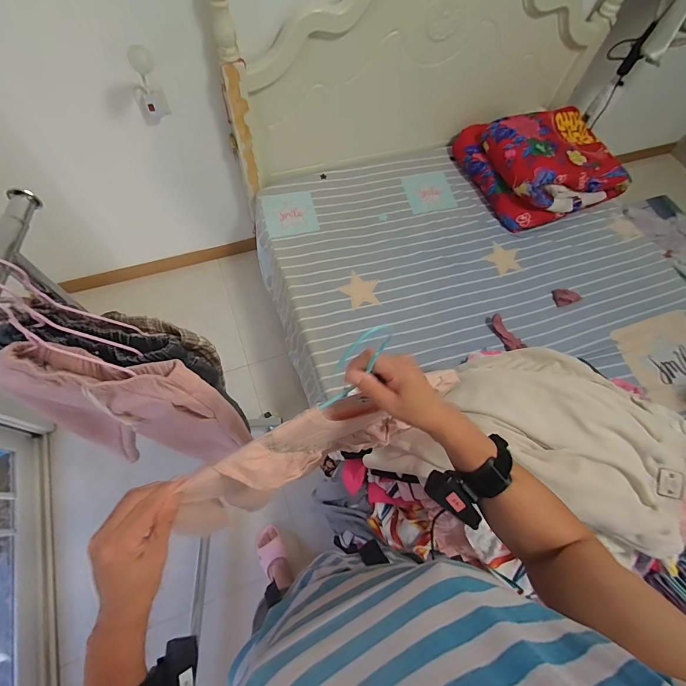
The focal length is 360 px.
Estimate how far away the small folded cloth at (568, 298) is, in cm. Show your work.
Opposite edges: (552, 297), (581, 298)
Actual size ≈ 10.9 cm
Size in the image = sqrt((581 - 552)^2 + (298 - 297)^2) = 29 px
Depth = focal length * actual size / size in the image = 360 * 10.9 / 29 = 135.3 cm
